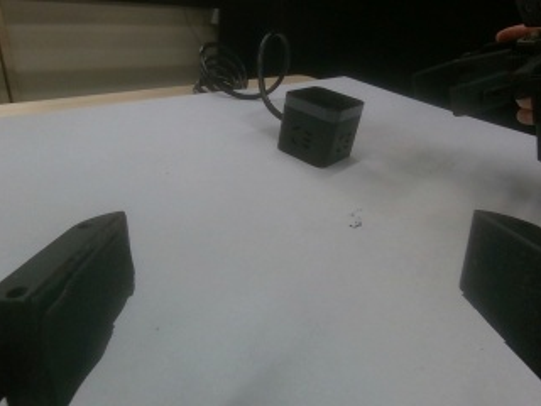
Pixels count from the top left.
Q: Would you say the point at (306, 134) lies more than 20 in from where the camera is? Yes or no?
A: No
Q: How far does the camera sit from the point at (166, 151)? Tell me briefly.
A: Its depth is about 12.9 in.
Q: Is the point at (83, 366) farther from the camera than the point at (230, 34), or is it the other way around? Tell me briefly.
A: The more distant is the point at (230, 34).
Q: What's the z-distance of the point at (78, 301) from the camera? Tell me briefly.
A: Looks like 2.7 in.
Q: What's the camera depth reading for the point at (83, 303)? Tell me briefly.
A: The depth is 2.8 in.
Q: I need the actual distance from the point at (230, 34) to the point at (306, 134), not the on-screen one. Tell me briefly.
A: ~47.7 in
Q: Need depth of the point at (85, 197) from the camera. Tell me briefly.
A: The depth is 9.9 in.
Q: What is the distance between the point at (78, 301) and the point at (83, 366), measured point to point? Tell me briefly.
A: Around 0.5 in, point to point.
